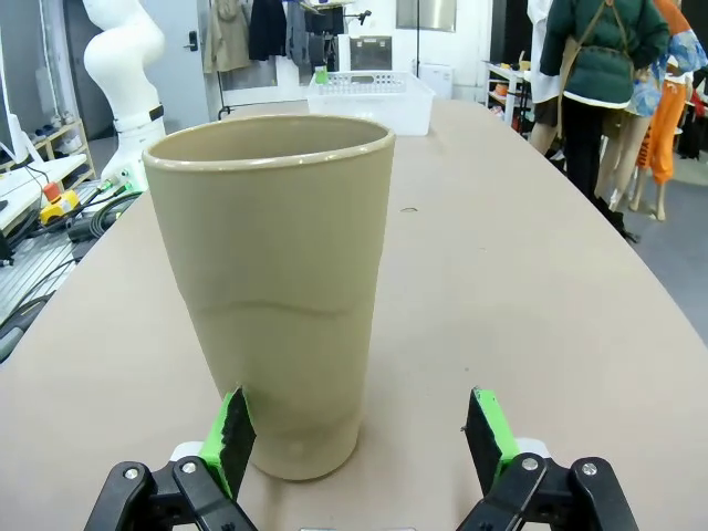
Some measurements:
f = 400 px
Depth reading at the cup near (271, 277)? 10.4 cm
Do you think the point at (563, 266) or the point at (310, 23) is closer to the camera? the point at (563, 266)
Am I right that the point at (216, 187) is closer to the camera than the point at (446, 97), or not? yes
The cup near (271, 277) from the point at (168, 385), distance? 18.4 cm
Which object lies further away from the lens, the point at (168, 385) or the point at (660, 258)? the point at (660, 258)
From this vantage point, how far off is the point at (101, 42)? 55.8 cm
